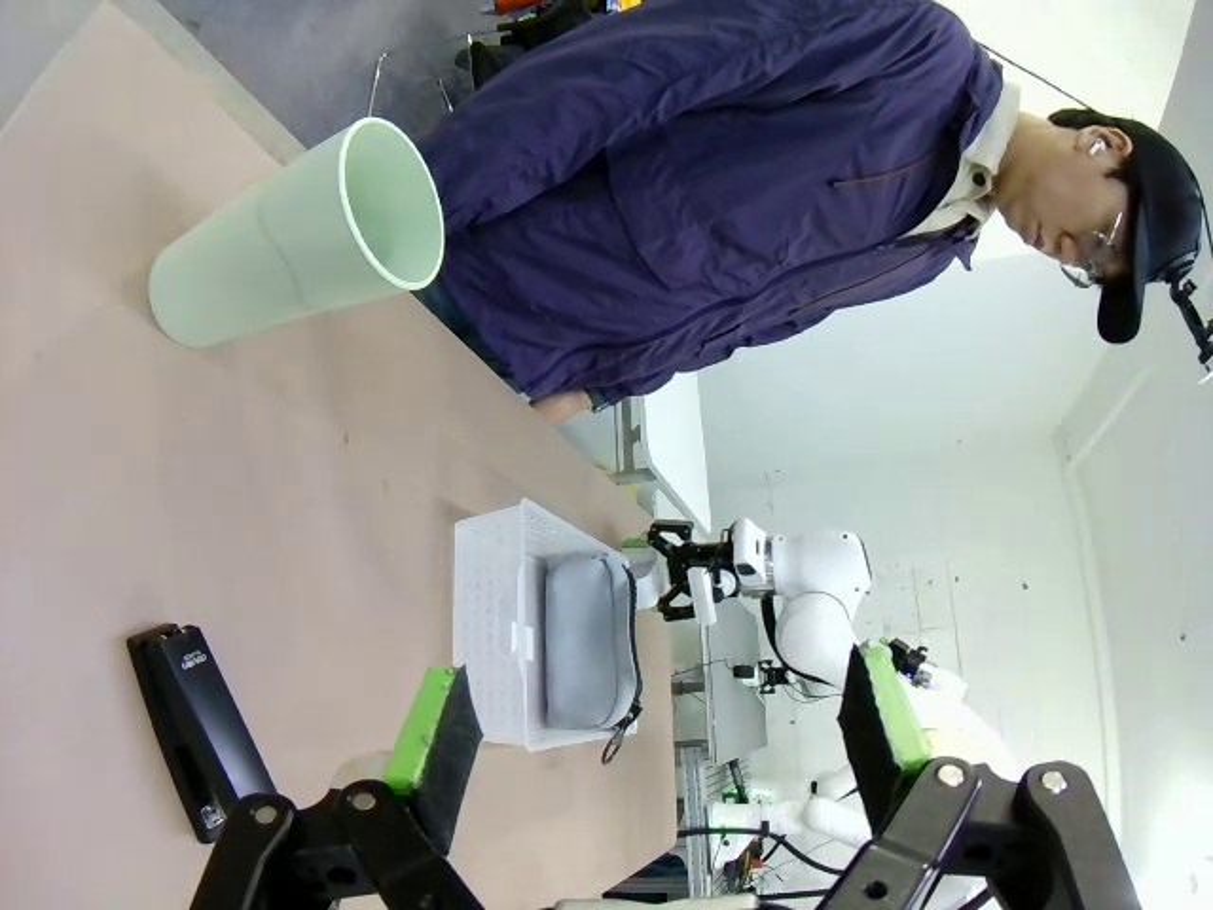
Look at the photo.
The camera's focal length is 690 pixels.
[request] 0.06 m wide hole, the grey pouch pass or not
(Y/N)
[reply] N
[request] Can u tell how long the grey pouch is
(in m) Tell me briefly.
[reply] 0.186 m end to end.
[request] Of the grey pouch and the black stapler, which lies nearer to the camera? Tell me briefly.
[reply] The black stapler, by the look of it.
